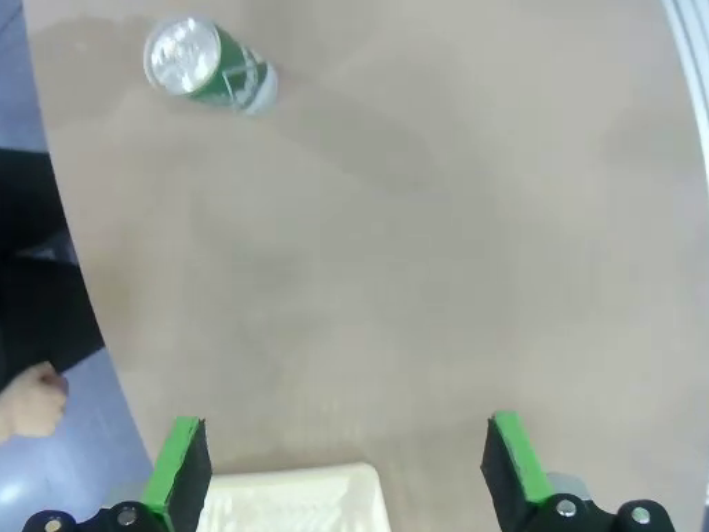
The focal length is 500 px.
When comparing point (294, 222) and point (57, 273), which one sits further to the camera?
point (57, 273)

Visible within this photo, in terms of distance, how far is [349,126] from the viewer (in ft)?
1.292

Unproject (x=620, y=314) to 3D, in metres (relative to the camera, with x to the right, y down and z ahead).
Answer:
(0.234, 0.040, 0.396)

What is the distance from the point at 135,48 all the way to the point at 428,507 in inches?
20.49

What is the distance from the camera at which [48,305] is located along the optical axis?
60.4 cm

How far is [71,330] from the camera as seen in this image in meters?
0.645

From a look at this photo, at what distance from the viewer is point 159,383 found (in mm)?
461

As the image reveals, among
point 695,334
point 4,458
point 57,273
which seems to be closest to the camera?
point 695,334

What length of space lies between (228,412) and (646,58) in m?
0.501

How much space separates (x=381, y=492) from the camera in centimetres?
45.4

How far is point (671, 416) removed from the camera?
40.6 centimetres

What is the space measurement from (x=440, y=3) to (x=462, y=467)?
41.1cm

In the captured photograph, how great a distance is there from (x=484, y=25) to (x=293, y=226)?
23.2cm

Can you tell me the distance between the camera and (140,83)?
0.405m

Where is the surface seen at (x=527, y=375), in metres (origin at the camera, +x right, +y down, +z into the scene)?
(0.153, 0.094, 0.416)

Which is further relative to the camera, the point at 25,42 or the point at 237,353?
the point at 25,42

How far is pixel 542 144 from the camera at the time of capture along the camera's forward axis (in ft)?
1.242

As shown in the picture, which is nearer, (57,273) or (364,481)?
(364,481)

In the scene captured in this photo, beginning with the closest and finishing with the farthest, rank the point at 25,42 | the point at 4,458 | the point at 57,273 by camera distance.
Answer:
the point at 57,273
the point at 25,42
the point at 4,458

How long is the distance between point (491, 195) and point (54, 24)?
454mm

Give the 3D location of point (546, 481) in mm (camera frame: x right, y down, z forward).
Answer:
(45, 49, 102)

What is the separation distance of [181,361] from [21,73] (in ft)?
4.902

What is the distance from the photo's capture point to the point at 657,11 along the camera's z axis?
34.1 centimetres
